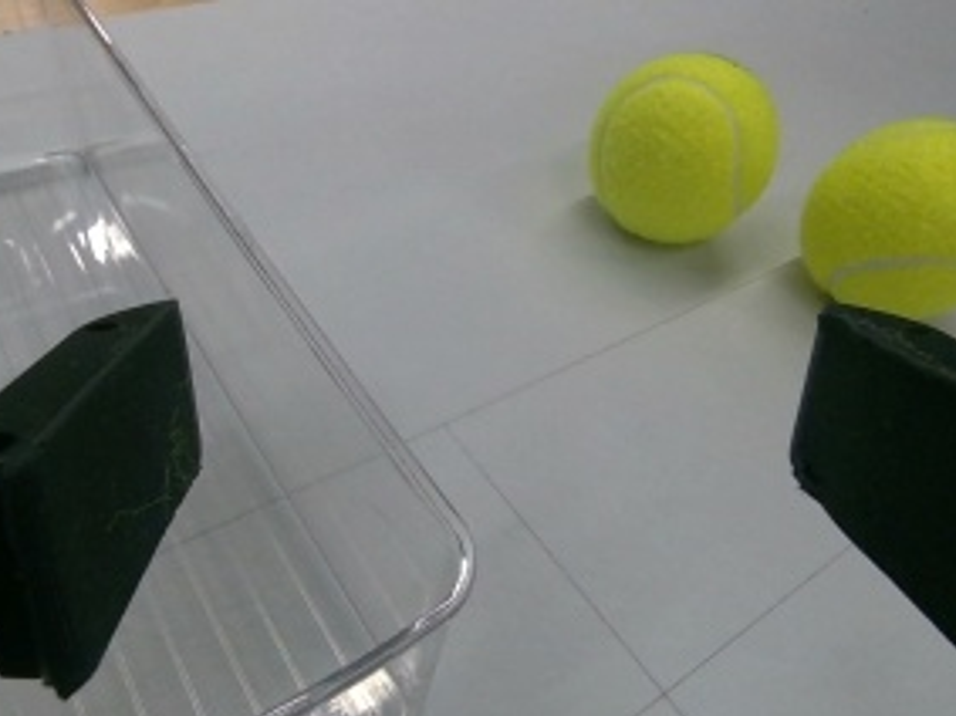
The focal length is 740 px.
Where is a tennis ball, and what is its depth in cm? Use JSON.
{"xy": [684, 126], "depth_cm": 23.9}
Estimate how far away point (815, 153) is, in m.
0.344
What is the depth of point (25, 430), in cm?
6.8
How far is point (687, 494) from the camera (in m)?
0.206
